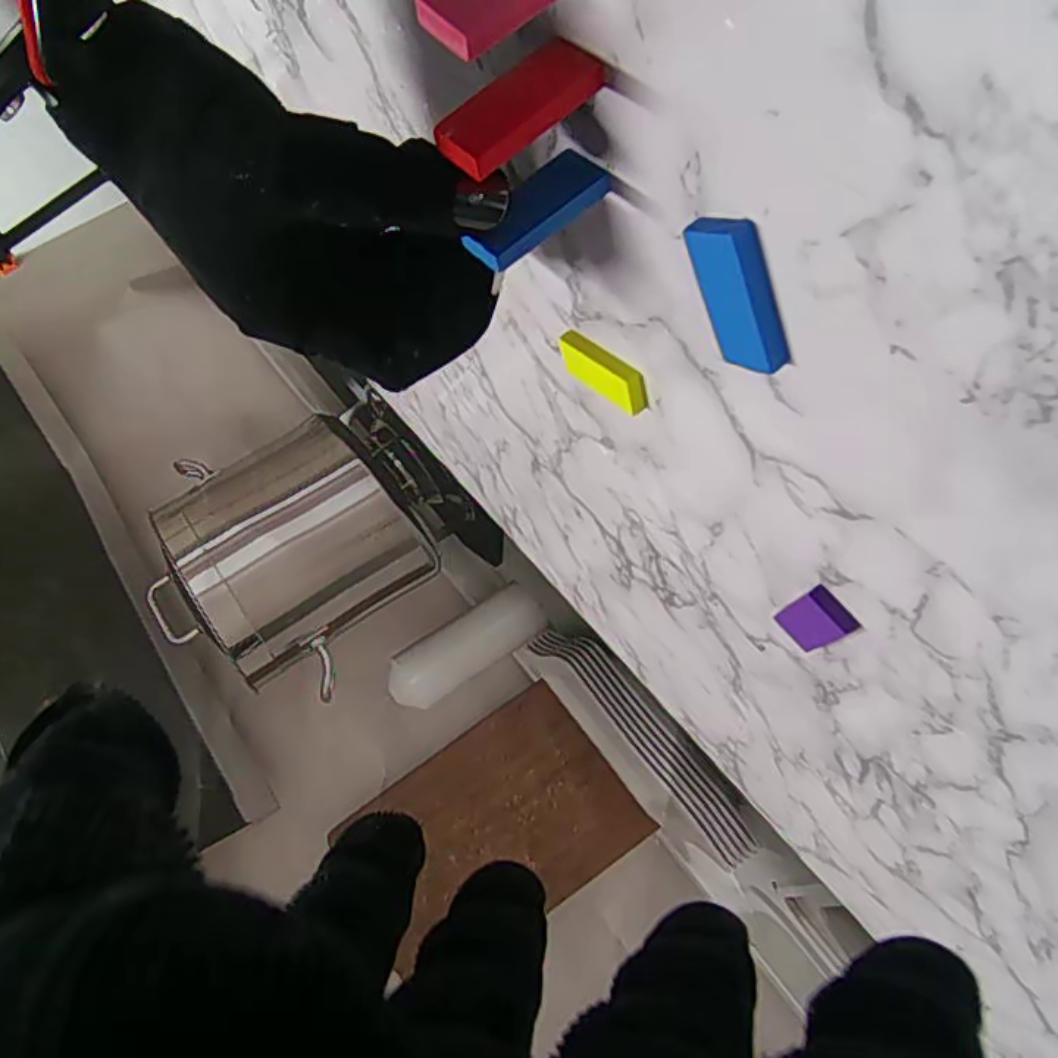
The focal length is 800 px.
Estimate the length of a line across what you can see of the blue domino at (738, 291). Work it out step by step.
Physical size: about 4.5 cm
Endpoints: (715, 217), (763, 371)
Size in the image = sqrt((763 - 715)^2 + (371 - 217)^2) = 161 px
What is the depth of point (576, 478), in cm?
46.7
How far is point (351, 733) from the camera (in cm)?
75.6
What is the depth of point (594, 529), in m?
0.509
